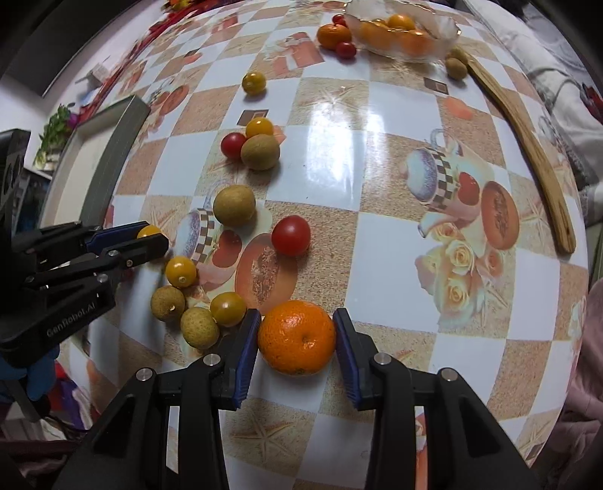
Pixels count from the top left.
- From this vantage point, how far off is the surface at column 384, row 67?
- 0.156 meters
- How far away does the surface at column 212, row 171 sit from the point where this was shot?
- 0.169 meters
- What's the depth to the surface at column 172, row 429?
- 0.140 meters
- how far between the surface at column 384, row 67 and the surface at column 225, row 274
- 0.237 meters
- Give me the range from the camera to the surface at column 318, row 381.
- 0.129 meters
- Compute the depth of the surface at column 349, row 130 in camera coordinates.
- 0.151 meters
